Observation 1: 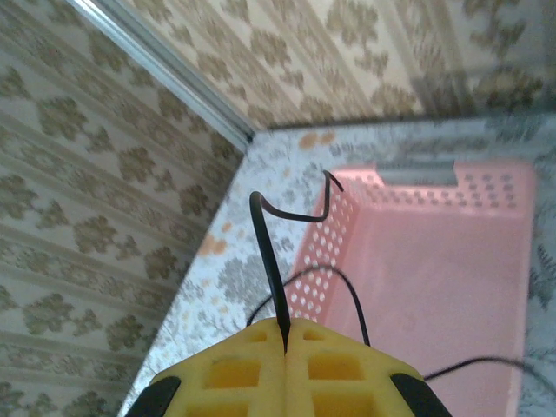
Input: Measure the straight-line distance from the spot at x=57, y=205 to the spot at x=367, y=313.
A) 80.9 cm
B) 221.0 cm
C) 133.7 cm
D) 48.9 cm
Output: D)
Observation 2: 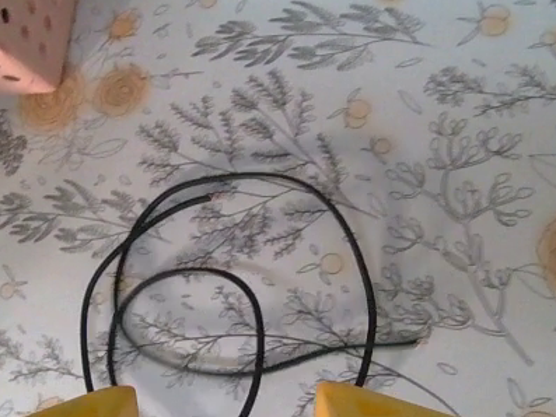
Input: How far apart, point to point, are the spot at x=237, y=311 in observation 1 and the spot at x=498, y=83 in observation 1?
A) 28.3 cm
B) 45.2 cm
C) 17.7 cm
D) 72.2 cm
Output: B)
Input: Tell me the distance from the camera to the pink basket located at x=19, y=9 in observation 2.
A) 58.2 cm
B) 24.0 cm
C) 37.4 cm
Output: B)
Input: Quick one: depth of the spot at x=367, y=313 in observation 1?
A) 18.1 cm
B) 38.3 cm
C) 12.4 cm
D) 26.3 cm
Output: B)
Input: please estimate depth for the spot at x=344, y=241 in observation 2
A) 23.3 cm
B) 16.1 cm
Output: A)
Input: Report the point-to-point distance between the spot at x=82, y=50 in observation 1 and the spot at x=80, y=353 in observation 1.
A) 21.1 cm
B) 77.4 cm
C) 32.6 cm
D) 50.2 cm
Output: D)
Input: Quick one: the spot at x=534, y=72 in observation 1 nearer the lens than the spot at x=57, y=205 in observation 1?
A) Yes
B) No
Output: A)
